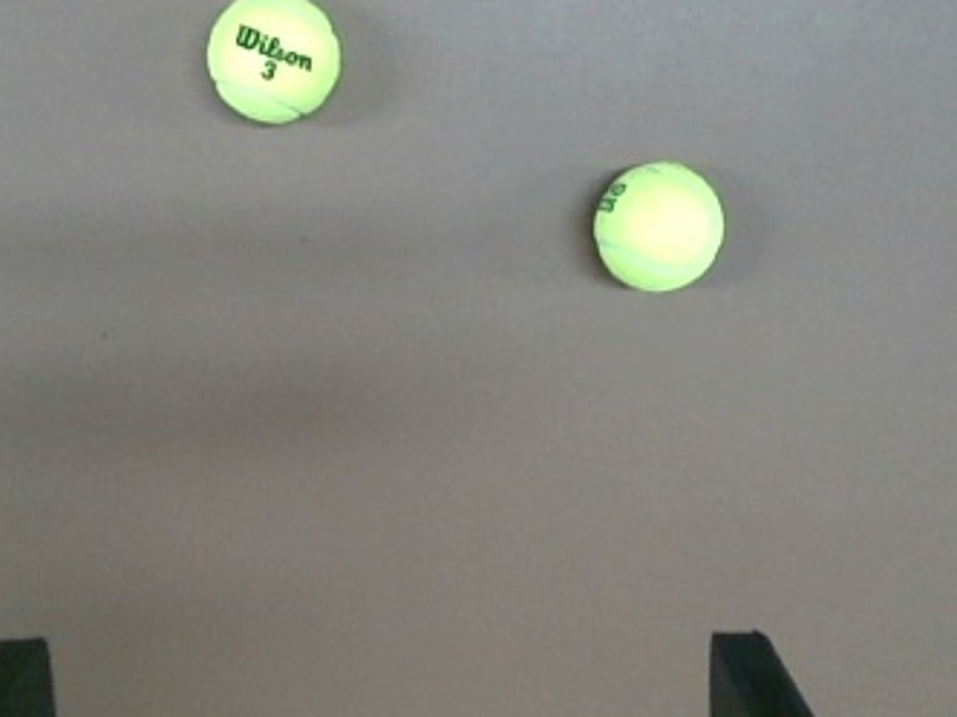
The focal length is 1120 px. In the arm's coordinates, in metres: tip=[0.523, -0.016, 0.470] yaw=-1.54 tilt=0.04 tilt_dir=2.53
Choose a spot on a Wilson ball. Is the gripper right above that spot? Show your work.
Wilson ball: pixel (278, 56)
Where the gripper would land: (449, 229)
Offset right in the picture: about -0.083 m
Offset up in the picture: about 0.098 m
Picture right, in the arm's axes = (cos(yaw), sin(yaw)) = (cos(-1.54), sin(-1.54)) = (0.031, -1.000)
Picture up, in the arm's axes = (-sin(yaw), cos(yaw)) = (1.000, 0.031)
Move = offset right * picture right + offset up * picture up = -0.083 * (0.031, -1.000) + 0.098 * (1.000, 0.031) = (0.095, 0.086) m
Goal = tip + move = (0.523, -0.016) + (0.095, 0.086) = (0.618, 0.070) m
Distance to move = sqrt(0.095^2 + 0.086^2) = 0.128 m
Lined up (within 0.02 m)? 0.128 >= 0.02, so no
